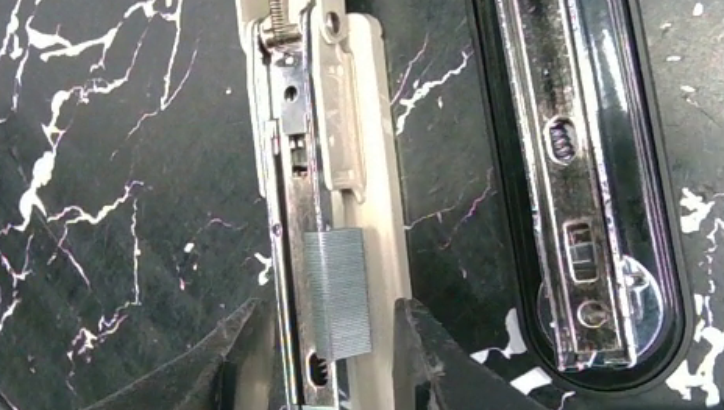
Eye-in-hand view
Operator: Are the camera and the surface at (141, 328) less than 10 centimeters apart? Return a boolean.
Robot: False
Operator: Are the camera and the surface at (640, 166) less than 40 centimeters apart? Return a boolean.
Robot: True
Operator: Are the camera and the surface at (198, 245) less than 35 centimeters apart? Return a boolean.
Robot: True
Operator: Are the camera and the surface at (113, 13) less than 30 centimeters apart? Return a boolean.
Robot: True
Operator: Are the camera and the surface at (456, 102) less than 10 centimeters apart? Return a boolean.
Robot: False
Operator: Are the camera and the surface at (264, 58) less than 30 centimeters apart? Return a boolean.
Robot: True
